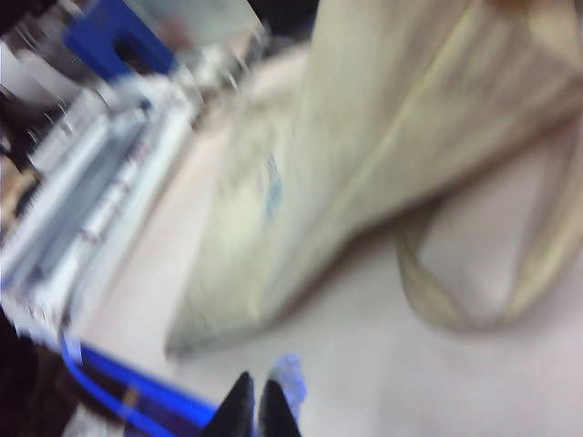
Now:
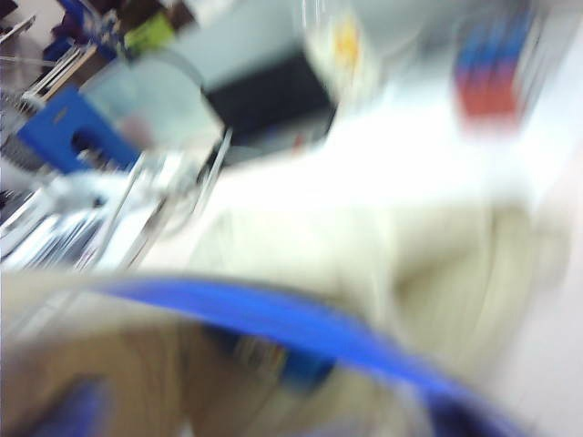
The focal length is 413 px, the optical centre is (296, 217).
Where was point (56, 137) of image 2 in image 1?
[98, 41]
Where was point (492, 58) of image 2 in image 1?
out of view
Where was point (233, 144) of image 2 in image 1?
[274, 34]
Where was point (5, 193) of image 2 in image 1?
[57, 102]
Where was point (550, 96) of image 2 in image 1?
out of view
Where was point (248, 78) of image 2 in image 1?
out of view
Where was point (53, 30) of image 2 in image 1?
out of view
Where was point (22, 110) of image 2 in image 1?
[65, 19]
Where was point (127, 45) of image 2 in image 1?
out of view
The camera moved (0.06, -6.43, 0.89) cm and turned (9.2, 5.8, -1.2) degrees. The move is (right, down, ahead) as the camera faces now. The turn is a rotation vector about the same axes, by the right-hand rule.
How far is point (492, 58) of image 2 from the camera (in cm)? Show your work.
Same point in image 1: out of view, so can't triangulate
Depth by eye ≈ 35.9 cm
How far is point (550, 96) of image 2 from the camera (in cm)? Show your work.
Same point in image 1: out of view, so can't triangulate
Depth by eye ≈ 37.6 cm
